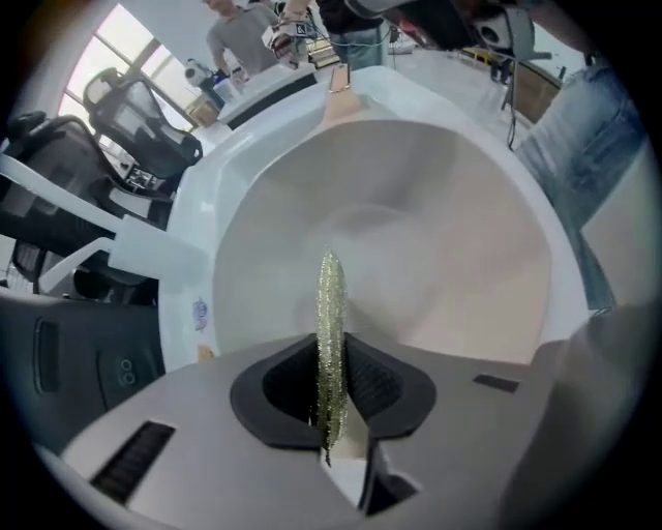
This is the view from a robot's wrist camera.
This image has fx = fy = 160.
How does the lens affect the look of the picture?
It's a wide fisheye view, with curved distortion and dark corners.

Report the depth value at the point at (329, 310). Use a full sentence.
From where the picture was taken, the point at (329, 310) is about 0.099 m away.

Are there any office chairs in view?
Yes, black ones.

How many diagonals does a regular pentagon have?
Five

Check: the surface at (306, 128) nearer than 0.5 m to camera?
yes

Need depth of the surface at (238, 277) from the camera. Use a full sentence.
Judging by eye, the surface at (238, 277) is 0.178 m from the camera.

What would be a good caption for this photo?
A gripper holds a long, glittery greenish object over a large pale basin in a busy room.

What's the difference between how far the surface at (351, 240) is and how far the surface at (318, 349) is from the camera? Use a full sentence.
Subtracting the depth of the surface at (318, 349) from that of the surface at (351, 240) gives 0.117 m.

